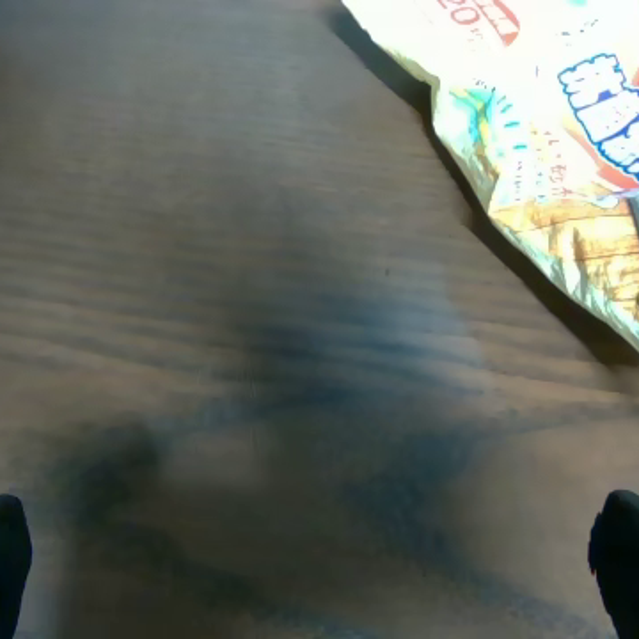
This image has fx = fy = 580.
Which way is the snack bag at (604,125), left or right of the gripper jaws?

right

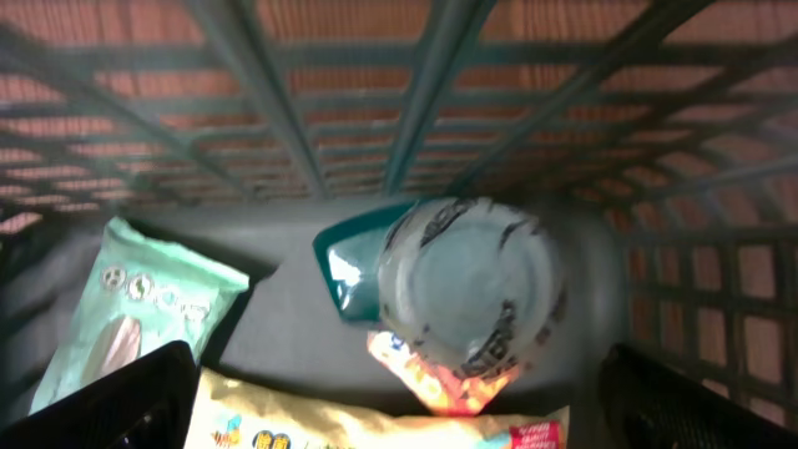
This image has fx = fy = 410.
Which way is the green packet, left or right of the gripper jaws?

left

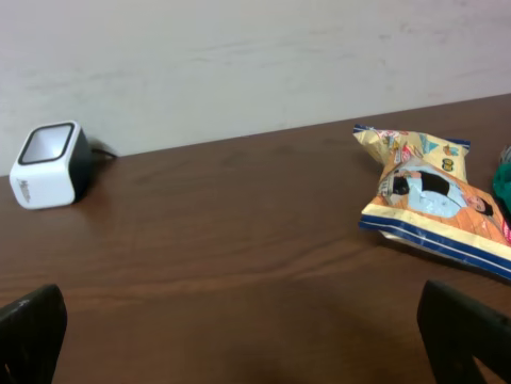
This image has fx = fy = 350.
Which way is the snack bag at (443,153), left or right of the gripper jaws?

right

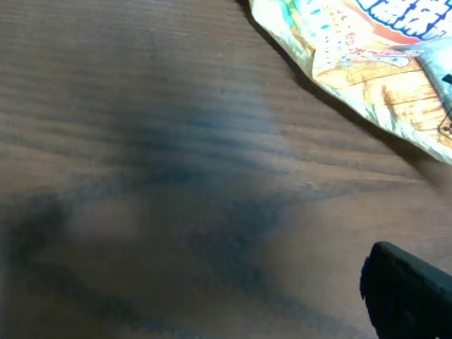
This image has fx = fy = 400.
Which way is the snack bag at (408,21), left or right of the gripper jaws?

right

